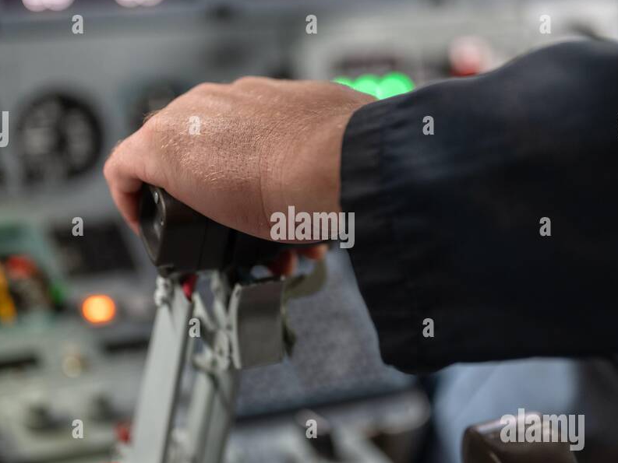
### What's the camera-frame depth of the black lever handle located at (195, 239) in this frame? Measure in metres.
I'd estimate 0.548 metres.

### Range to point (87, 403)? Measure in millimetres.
The depth is 897 millimetres.

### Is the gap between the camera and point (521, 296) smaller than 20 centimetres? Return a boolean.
false

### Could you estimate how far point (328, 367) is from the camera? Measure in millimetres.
The depth is 963 millimetres.

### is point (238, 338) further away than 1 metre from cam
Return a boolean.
false

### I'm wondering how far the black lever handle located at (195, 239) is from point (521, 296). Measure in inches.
approx 5.7 inches

